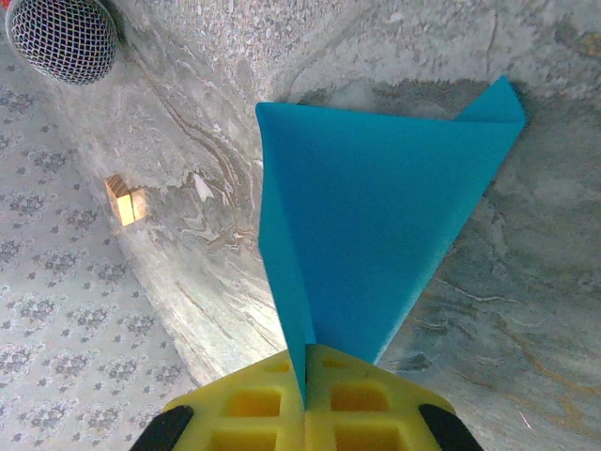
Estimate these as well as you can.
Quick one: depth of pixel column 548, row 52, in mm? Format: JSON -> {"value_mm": 63}
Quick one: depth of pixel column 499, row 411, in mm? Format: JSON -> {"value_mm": 112}
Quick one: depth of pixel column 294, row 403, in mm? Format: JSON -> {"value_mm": 65}
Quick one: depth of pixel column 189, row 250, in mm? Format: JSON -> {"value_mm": 305}
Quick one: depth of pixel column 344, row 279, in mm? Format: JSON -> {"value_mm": 114}
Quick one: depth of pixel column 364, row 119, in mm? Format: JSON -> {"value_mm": 96}
